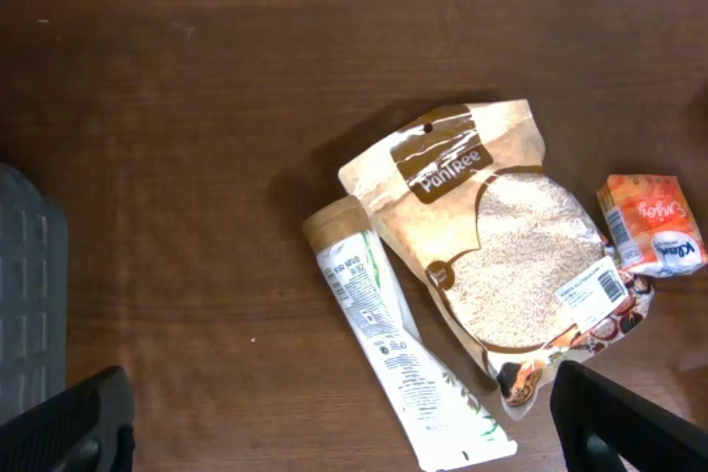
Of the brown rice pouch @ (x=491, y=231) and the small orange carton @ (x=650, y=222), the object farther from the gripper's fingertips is the small orange carton.
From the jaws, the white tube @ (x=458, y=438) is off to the right as seen in the photo.
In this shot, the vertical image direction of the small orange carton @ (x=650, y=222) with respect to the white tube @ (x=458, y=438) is up.
